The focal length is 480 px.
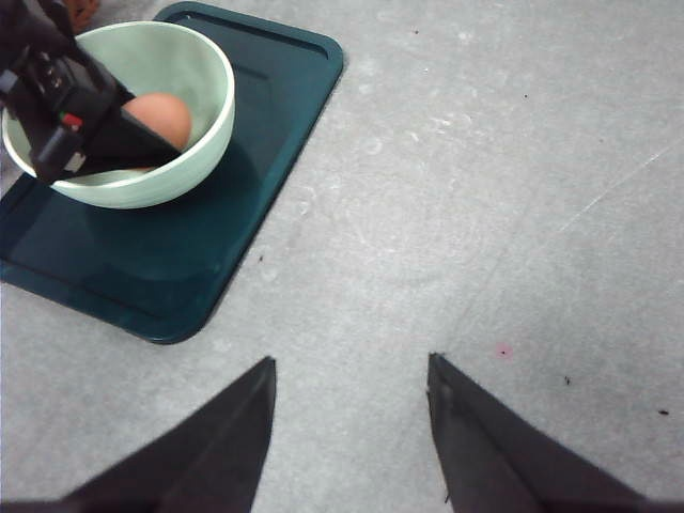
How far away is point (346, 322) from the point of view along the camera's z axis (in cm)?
29.0

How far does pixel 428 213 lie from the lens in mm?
326

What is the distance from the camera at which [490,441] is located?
0.272ft

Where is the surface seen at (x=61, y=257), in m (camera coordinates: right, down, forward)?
(-0.181, 0.001, 0.303)

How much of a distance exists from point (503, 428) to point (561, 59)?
38.8 centimetres

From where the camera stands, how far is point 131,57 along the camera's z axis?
324mm

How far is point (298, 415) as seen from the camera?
26.6 cm

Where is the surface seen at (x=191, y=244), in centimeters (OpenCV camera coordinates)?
(-10.1, -0.7, 30.8)

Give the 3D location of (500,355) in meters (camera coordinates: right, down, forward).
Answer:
(0.087, 0.058, 0.283)

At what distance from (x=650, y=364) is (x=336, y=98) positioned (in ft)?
0.905

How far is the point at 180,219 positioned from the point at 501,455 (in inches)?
11.02

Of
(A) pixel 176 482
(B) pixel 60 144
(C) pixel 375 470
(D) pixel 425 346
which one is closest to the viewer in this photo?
(A) pixel 176 482

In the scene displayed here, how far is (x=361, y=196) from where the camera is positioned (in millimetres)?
332

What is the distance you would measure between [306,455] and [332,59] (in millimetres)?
288

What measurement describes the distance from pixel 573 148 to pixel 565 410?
0.620ft

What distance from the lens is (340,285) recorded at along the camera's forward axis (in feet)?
0.988

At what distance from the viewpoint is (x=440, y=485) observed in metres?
0.251

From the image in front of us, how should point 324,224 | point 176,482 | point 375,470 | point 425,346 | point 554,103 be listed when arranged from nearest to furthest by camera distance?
point 176,482 → point 375,470 → point 425,346 → point 324,224 → point 554,103

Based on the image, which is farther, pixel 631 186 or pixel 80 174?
pixel 631 186

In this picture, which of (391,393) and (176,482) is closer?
(176,482)

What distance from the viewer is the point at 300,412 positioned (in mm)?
267

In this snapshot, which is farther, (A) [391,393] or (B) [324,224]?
(B) [324,224]

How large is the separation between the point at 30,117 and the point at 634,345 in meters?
0.341
